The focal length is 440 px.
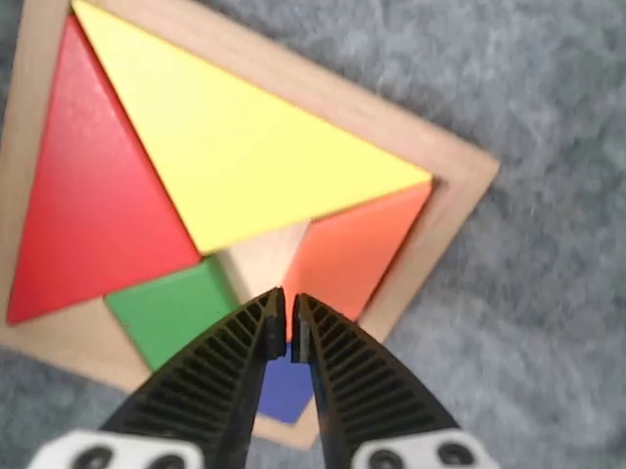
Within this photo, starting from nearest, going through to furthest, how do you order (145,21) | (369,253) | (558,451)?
(145,21) → (369,253) → (558,451)

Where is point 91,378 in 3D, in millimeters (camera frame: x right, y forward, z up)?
(-81, 167, -56)

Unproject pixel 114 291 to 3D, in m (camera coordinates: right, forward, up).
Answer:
(-0.062, 0.143, -0.020)

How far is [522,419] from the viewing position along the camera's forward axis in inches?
6.74

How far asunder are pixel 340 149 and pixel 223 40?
41 mm

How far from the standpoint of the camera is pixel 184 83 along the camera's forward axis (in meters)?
0.12

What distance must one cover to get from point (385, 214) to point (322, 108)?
35mm

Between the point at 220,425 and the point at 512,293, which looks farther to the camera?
the point at 512,293

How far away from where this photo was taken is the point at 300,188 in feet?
0.42

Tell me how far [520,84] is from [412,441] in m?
0.10

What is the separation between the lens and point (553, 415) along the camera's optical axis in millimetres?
170

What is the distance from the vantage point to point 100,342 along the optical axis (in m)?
0.16

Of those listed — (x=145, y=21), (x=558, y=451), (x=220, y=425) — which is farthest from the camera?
(x=558, y=451)

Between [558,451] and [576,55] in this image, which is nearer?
[576,55]

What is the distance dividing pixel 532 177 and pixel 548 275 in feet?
0.12

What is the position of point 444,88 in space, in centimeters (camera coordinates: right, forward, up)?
(3.7, 12.0, 3.8)

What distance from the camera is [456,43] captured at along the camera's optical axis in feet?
0.38

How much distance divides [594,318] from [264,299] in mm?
113

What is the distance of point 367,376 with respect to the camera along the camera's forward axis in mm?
93

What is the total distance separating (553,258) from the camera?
0.14m

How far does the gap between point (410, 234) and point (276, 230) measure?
0.04m

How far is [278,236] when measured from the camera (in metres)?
0.14

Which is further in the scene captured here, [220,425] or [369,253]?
[369,253]
